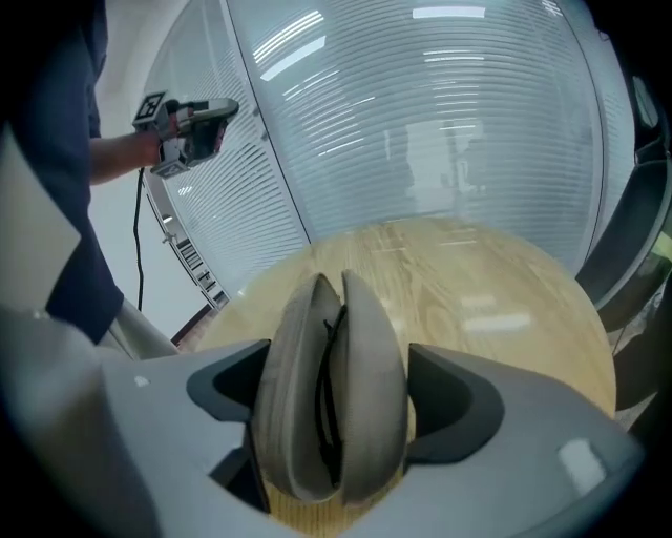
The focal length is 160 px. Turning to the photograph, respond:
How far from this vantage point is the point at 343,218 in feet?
1.70

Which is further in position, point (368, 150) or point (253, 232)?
point (253, 232)

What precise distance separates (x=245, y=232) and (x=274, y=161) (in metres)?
0.41

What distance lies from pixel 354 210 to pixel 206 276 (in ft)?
7.80

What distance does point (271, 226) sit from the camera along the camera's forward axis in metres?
0.65

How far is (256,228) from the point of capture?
0.69m

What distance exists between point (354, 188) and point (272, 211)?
35.3 centimetres

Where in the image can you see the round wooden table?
(483, 285)

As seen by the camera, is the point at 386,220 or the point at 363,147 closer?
the point at 363,147

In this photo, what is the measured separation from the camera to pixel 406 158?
1.145 ft

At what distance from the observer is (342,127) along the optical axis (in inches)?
13.98

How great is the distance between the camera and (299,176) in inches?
18.90

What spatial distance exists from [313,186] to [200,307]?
102.95 inches

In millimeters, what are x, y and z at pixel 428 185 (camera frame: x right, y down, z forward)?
(249, -222, 367)

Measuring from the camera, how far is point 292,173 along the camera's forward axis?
18.99 inches

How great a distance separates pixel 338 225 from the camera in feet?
1.77

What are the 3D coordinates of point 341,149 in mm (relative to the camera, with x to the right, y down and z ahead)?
(13, -336, 392)

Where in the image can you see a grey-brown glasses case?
(331, 390)

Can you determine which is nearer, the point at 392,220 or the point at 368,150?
the point at 368,150
